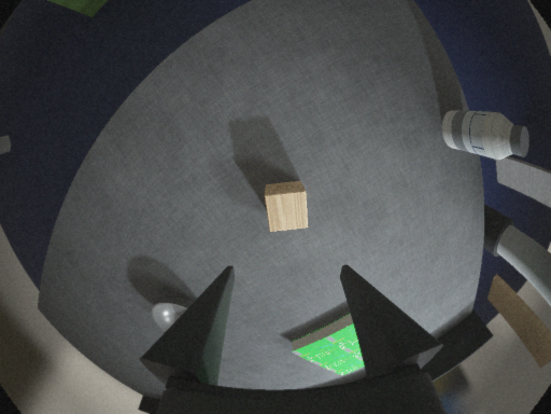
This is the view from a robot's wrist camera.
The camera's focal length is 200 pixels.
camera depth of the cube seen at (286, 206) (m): 0.18
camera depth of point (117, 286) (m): 0.28
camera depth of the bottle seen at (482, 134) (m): 0.12
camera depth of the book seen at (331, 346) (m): 0.29
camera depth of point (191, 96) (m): 0.18
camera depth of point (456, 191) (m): 0.21
